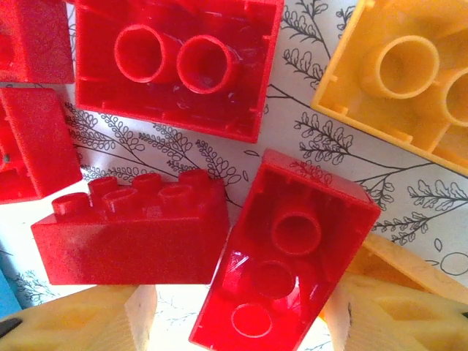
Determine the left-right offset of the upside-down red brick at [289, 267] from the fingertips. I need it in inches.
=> 0.5 inches right
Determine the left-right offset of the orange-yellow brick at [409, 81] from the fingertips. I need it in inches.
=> 1.6 inches right
